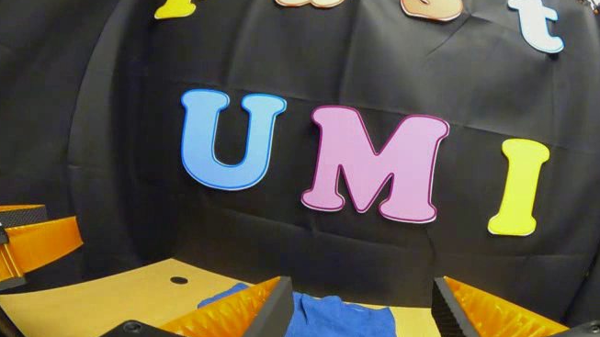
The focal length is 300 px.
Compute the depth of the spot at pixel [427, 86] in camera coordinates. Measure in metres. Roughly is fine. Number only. 0.69
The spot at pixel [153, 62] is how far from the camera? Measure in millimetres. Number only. 839
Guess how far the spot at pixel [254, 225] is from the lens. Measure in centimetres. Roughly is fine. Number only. 81
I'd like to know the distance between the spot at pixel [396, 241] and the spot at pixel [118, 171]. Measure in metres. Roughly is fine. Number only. 0.91
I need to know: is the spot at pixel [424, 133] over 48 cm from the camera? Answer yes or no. yes
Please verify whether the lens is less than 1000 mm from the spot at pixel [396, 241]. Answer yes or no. yes
